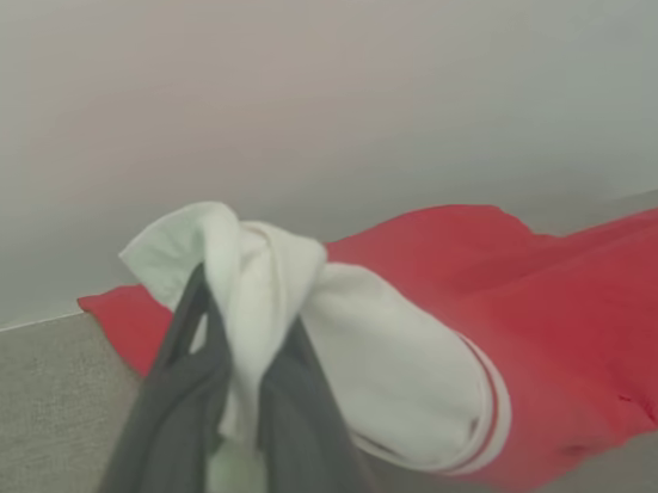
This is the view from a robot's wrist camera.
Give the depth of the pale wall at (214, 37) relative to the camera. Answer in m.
0.404 meters
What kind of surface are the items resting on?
They are resting on a flat, plain grey surface next to a pale wall.
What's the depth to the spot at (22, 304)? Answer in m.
0.502 meters
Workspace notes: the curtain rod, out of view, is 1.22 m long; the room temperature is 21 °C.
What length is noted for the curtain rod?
1.22 m
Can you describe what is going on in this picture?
Dark gripper jaws at the bottom of the view are at a bunched-up piece of white material. The white piece lies against a crumpled red item on a grey surface. A plain, pale backdrop fills the upper part of the picture.
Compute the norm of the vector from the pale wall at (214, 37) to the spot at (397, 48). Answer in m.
0.150 meters
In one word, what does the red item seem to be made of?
Fabric
